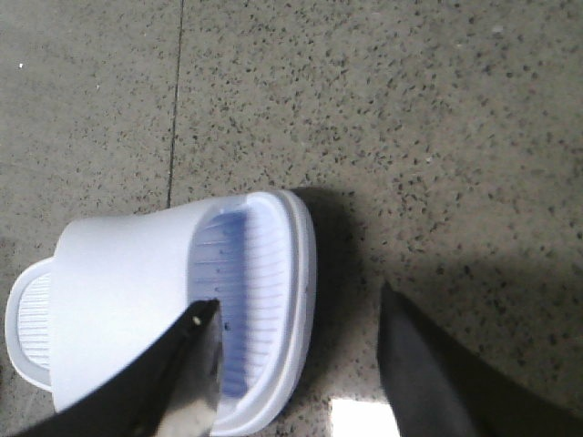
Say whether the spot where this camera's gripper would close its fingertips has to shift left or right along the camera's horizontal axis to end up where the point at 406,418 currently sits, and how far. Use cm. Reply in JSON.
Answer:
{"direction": "right", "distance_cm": 2.2}

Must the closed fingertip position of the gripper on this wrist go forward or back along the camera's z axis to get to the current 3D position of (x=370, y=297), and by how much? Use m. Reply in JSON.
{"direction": "forward", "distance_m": 0.061}

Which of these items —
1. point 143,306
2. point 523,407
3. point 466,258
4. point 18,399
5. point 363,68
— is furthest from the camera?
point 18,399

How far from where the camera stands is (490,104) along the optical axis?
0.549 ft

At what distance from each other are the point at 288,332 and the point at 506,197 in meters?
0.090

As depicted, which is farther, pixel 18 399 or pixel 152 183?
pixel 18 399

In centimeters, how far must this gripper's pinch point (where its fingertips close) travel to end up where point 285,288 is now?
4.8

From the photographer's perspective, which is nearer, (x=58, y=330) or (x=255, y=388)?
(x=255, y=388)

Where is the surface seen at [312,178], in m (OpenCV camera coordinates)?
(0.011, -0.013, 0.208)

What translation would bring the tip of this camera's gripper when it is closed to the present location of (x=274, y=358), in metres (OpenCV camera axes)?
(-0.008, 0.023, 0.048)

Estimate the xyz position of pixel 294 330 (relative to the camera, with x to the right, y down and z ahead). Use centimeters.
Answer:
(0.2, 4.4, 16.2)

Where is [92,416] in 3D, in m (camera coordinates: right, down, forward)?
(-0.029, 0.031, 0.067)

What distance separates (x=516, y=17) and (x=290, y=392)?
165 millimetres

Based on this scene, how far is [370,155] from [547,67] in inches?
2.78

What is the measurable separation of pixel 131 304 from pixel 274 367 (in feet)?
0.214

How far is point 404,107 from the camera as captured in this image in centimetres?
18.8

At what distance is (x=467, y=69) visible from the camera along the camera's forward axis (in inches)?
6.92

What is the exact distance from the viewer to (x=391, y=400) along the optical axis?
0.107 metres

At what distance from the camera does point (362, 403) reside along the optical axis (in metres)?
0.170

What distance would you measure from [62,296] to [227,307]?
0.075 meters

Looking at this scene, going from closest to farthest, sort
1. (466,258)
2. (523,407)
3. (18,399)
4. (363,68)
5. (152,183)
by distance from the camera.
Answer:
(523,407), (466,258), (363,68), (152,183), (18,399)

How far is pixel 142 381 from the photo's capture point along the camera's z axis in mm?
76

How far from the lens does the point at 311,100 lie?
21.9 cm

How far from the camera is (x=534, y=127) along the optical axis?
157 millimetres

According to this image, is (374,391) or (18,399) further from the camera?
(18,399)

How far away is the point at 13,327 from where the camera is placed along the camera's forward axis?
11.46 inches

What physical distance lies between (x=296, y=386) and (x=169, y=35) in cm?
24.1
